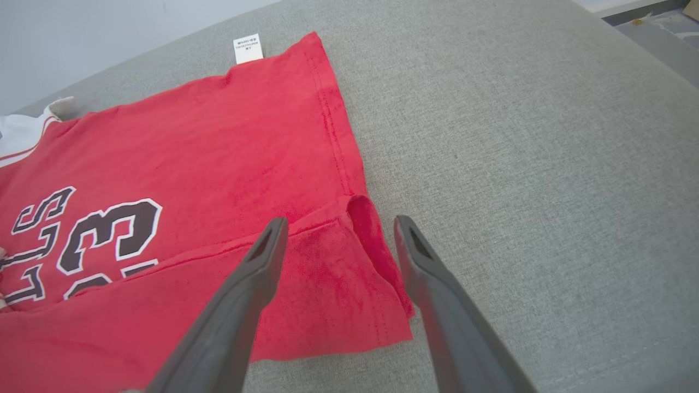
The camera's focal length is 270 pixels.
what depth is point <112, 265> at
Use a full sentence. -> Relative to the camera, point <112, 265> sits at a depth of 175 millimetres.
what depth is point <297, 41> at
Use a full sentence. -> Relative to the camera, point <297, 41> sits at a depth of 248 millimetres.
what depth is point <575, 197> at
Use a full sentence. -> Relative to the camera, point <575, 197> sits at a depth of 156 millimetres.
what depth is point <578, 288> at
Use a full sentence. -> Relative to the camera, point <578, 288> sits at a depth of 140 millimetres.
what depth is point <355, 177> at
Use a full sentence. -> Relative to the camera, point <355, 177> sits at a depth of 179 millimetres.
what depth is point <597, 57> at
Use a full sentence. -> Relative to the camera, point <597, 57> sits at a depth of 202 millimetres.
